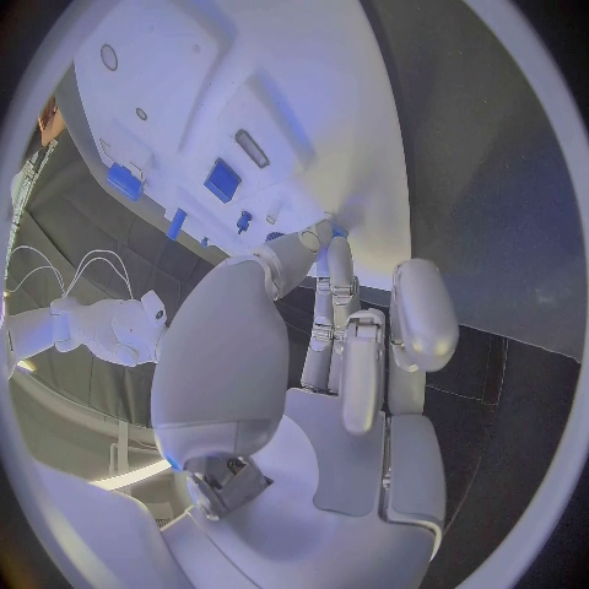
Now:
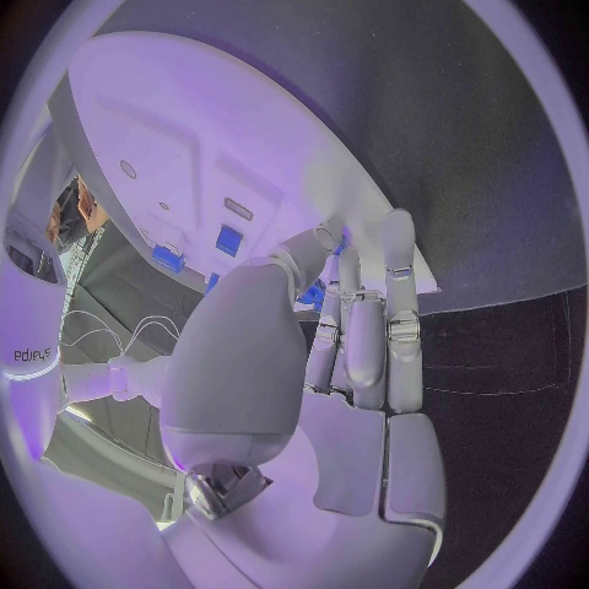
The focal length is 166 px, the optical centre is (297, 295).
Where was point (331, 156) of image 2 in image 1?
[389, 153]
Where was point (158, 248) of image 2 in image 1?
[116, 168]
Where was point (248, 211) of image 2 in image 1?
[264, 156]
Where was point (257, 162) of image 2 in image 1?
[304, 107]
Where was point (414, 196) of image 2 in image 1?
[431, 222]
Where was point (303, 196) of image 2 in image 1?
[336, 170]
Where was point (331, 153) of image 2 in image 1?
[390, 151]
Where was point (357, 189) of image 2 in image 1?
[393, 193]
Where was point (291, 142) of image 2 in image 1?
[358, 114]
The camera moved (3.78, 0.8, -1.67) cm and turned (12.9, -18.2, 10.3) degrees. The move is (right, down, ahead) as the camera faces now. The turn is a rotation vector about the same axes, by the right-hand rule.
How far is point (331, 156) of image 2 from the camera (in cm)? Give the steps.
Same point in image 1: (389, 153)
Lens distortion: too large to triangulate
Depth ≈ 7.8 cm
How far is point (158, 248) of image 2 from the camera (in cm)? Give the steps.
Same point in image 1: (116, 168)
Lens distortion: too large to triangulate
Depth ≈ 24.5 cm
